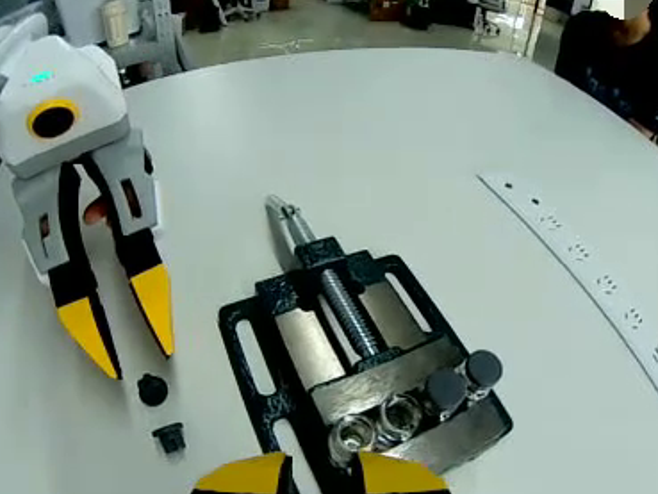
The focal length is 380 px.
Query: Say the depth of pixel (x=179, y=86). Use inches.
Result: Looks like 20.8 inches.
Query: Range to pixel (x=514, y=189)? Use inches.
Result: The depth is 14.4 inches.
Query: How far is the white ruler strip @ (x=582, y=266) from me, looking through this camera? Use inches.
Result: Approximately 11.6 inches.
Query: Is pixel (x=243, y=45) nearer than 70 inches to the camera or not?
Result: No.
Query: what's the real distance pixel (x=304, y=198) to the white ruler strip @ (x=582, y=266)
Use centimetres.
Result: approx 26.6 centimetres
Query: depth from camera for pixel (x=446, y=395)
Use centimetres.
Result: Around 15.0 centimetres.
